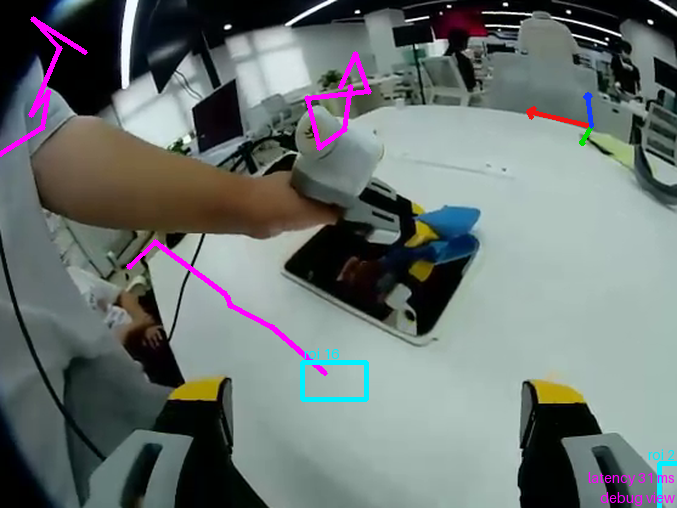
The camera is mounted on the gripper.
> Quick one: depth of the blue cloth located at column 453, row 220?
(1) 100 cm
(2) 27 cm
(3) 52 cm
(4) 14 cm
2
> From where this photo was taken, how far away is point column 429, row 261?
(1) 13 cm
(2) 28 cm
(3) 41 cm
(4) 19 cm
2
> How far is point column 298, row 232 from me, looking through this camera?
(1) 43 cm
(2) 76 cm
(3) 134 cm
1
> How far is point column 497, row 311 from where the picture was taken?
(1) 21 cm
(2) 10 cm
1
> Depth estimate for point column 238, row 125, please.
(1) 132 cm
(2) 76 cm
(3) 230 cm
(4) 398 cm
2
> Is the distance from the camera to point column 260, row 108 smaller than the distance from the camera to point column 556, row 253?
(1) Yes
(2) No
2
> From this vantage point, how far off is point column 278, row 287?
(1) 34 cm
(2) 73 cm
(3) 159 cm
1
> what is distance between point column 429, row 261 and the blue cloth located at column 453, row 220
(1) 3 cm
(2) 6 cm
2
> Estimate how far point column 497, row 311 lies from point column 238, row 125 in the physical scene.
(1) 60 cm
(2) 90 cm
2
